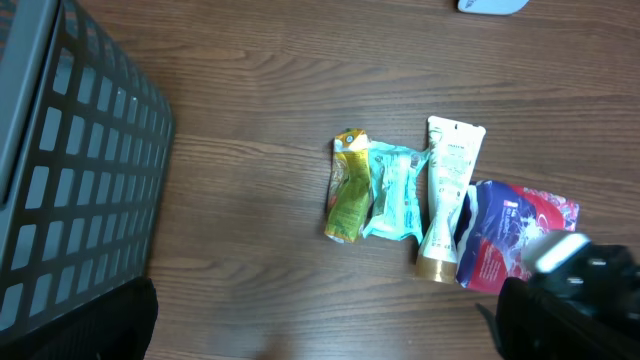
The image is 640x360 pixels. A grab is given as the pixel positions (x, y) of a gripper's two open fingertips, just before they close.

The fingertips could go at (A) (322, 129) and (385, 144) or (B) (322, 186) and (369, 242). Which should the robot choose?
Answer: B

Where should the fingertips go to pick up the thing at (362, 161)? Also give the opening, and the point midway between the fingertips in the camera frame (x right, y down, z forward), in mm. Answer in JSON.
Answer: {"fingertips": [[328, 179], [380, 200]], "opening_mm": 68, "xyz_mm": [40, 11, 398]}

